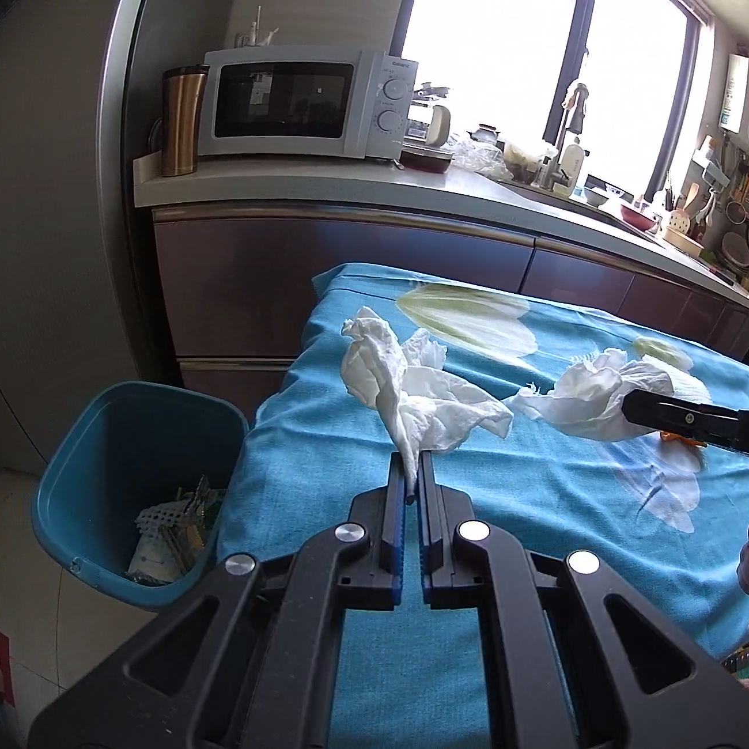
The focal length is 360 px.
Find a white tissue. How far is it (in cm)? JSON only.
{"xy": [427, 409], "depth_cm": 12.2}
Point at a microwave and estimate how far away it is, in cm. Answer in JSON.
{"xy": [270, 99], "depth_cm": 51.1}
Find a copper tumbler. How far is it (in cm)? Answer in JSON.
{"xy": [177, 128], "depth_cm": 38.9}
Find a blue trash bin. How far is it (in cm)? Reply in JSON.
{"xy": [145, 441], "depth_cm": 29.8}
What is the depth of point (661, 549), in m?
0.191
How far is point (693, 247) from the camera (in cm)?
110.3
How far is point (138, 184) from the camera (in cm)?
39.1
